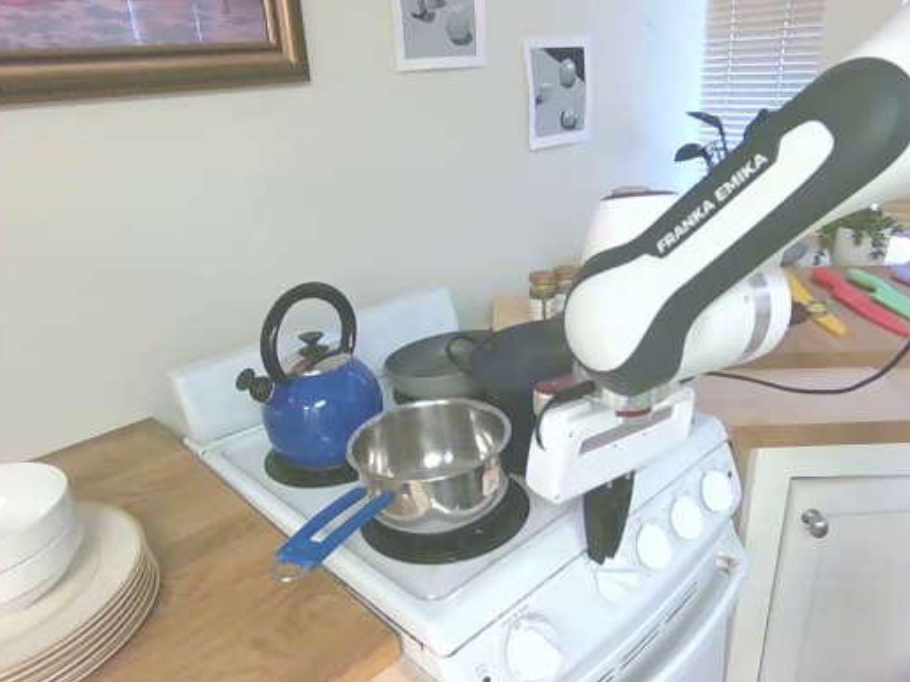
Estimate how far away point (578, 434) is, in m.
0.58
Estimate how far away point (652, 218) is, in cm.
54.5
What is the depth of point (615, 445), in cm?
61.9
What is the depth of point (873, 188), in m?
0.35
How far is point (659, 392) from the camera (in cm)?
59.6
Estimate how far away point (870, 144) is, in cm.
33.9
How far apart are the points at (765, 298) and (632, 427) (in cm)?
18.8
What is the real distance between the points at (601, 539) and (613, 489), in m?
0.05
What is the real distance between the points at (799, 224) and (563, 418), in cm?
25.8
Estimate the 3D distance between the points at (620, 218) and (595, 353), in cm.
14.4
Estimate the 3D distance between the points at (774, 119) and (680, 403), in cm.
34.6
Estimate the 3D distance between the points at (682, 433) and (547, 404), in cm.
19.1
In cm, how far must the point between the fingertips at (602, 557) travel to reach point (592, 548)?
1.7
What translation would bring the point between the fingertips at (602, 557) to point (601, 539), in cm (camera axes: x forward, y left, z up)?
-2.1, 0.6, 2.3
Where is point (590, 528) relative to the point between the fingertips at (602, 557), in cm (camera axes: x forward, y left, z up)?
-1.4, 1.5, 3.2
